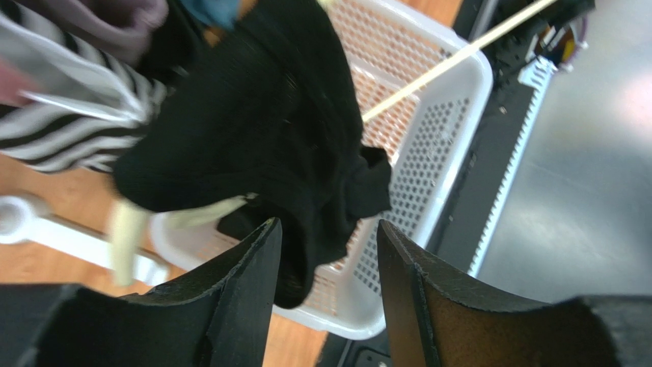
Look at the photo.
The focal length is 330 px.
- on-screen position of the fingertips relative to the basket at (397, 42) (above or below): below
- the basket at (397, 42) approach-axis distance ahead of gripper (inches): 12.0
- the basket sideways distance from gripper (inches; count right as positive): 3.1
